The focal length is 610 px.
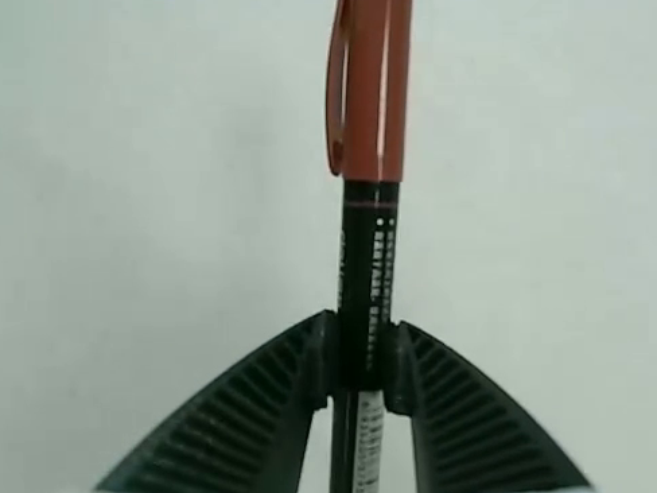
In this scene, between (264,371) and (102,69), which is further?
(102,69)

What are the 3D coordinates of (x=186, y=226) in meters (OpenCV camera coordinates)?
(-0.054, -0.008, 0.239)

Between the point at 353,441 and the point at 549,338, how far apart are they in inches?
4.11

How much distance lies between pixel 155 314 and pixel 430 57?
0.14 meters

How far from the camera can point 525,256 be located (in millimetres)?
208

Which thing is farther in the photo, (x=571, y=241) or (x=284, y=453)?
(x=571, y=241)

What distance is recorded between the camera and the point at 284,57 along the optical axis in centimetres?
22.9

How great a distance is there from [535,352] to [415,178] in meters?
0.07

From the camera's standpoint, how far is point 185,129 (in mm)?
239

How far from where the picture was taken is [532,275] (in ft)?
0.68

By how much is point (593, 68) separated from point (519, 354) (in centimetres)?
10.3

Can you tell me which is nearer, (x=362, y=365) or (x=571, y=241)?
(x=362, y=365)

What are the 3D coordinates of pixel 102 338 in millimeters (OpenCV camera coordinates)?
(-88, 36, 248)

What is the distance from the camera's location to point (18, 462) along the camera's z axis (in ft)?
0.84

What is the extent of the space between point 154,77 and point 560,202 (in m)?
0.16

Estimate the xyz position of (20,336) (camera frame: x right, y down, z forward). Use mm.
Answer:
(-122, 36, 257)

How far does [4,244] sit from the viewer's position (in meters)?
0.26

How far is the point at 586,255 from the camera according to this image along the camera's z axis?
0.667 feet

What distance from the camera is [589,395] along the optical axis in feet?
0.67

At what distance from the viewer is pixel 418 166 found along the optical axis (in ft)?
0.71

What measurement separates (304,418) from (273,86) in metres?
0.15
